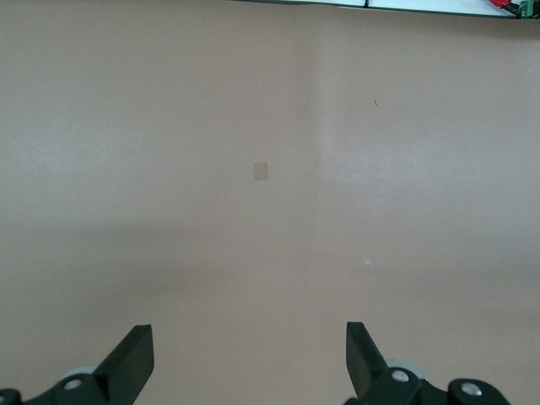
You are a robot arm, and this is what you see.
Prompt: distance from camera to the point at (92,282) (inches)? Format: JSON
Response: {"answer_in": 21.9}

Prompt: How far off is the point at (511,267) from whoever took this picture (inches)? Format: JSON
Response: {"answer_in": 22.8}

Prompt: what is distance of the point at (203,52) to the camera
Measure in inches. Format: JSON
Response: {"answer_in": 21.2}

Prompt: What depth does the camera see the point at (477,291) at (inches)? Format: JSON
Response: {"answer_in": 22.9}

